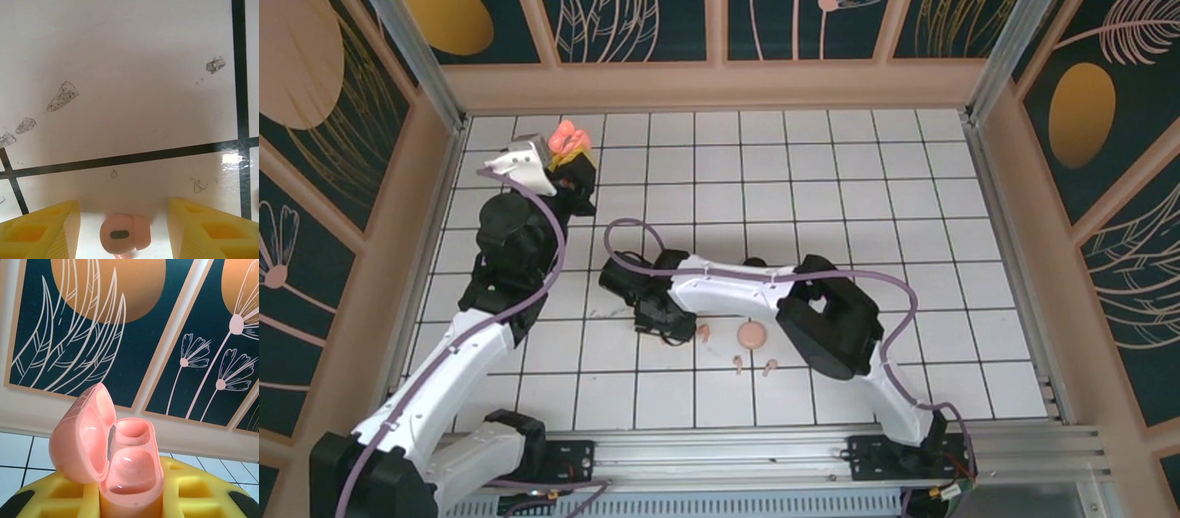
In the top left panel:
**Which is farther from the spot the photo was taken from, the point at [52, 235] or the point at [191, 127]? Answer in JSON.**
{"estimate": "point at [191, 127]"}

**How far from the camera would you say the pale pink earbud at [124, 235] is? Report lengths in mm. Answer in JSON.**
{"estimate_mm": 87}

**Find the depth of the point at [248, 195]. Report lengths in mm. Answer in JSON.**
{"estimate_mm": 88}

**Quick one: depth of the point at [100, 86]? Report lengths in mm. Answer in JSON.**
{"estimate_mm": 80}

**Estimate the distance between the camera and the point at [245, 198]. Report lengths in mm. Answer in JSON.**
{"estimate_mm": 89}

